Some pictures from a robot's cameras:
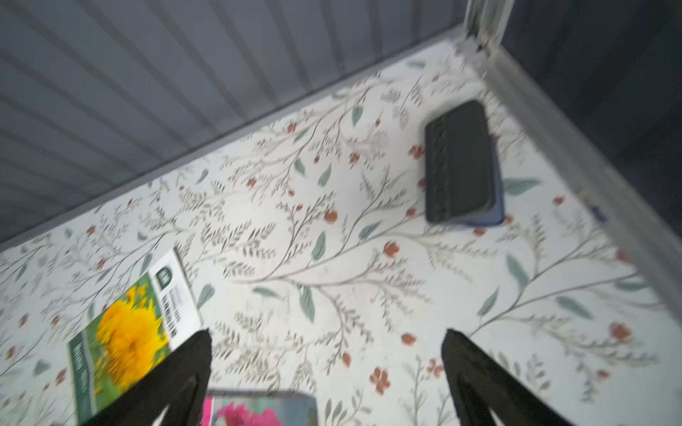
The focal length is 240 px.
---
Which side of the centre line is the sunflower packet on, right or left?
left
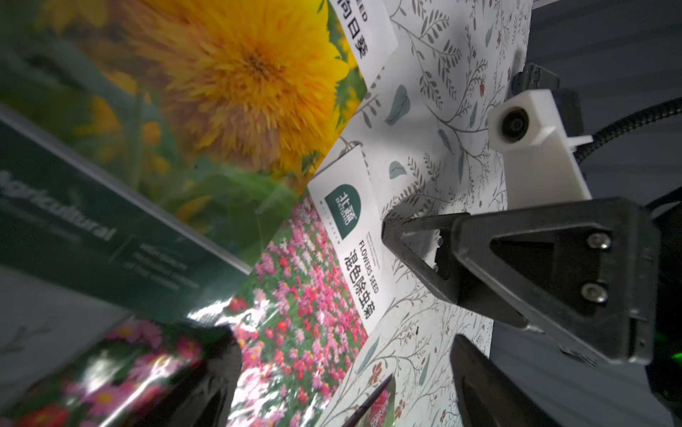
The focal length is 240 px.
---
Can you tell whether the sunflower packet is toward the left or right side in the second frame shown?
left
